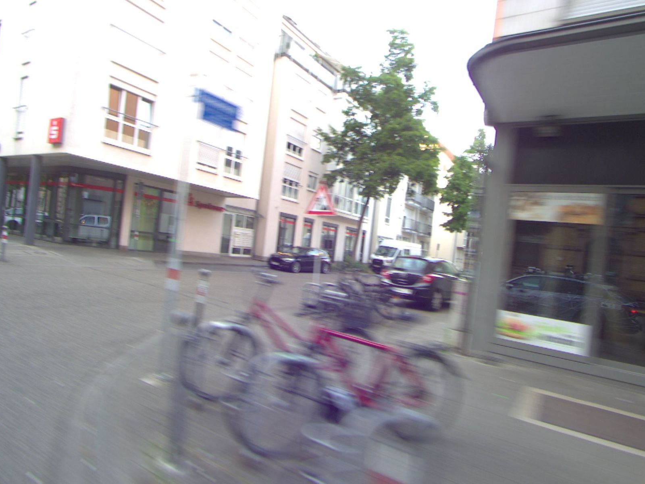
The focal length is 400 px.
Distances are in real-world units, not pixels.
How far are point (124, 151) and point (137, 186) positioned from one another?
345 cm

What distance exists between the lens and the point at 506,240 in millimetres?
5838

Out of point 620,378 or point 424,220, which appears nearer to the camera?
point 620,378

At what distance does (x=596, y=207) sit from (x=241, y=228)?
72.0 ft

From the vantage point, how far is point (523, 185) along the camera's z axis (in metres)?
5.76

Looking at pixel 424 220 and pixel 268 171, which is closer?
pixel 268 171

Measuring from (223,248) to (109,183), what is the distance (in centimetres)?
826

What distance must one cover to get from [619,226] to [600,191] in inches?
202

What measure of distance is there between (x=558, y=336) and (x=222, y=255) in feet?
64.6

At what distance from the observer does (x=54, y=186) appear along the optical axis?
17519mm

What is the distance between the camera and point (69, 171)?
657 inches

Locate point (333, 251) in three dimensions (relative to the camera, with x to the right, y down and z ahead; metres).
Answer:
(0.88, 0.77, 31.19)

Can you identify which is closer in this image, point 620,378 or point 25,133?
point 620,378

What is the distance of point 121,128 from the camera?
14704mm

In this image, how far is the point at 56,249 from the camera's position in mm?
14877

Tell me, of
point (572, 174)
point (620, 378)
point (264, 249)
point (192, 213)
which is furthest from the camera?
point (264, 249)

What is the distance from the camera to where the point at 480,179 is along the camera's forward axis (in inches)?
239

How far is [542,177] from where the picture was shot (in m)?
5.63

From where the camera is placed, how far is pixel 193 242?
20.6 m

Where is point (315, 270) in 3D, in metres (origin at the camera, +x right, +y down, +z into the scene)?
(-0.39, 1.53, 22.44)

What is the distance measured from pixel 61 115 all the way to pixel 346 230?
21966 mm

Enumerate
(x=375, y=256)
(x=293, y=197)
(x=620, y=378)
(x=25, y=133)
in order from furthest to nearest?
(x=375, y=256)
(x=293, y=197)
(x=25, y=133)
(x=620, y=378)

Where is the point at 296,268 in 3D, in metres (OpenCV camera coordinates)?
(-1.40, 1.34, 20.89)
